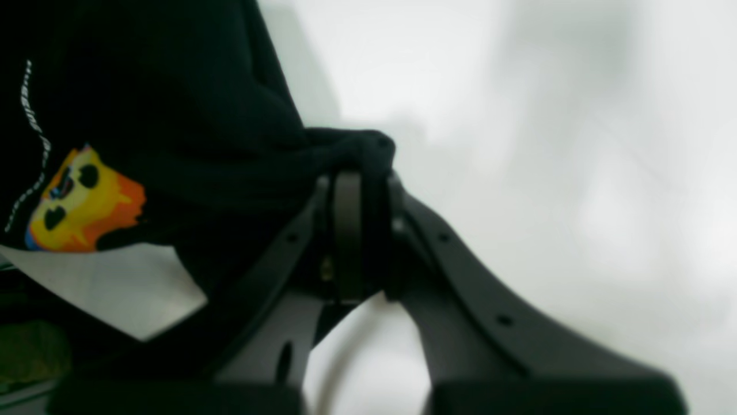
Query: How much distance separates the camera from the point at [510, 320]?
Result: 0.058m.
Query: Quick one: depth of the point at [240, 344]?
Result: 0.054m.
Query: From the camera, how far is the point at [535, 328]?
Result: 0.056m.
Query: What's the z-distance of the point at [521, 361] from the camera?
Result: 0.049m.
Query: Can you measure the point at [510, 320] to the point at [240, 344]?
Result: 0.048m.
